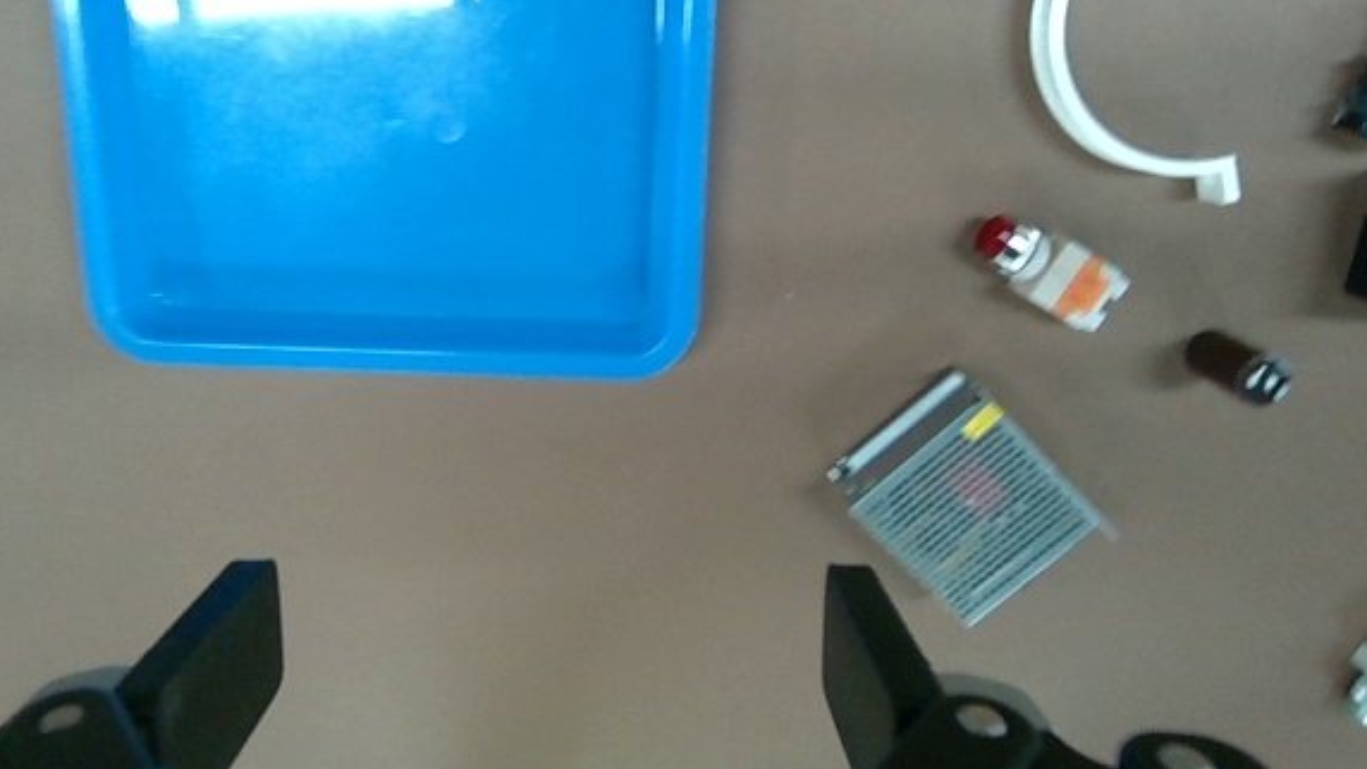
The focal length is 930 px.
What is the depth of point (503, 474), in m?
0.560
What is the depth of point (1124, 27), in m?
0.494
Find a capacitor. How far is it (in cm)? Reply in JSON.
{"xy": [1241, 368], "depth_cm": 49.6}
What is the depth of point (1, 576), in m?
0.579
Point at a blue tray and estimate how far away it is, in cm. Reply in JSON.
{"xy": [388, 101], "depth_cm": 50.4}
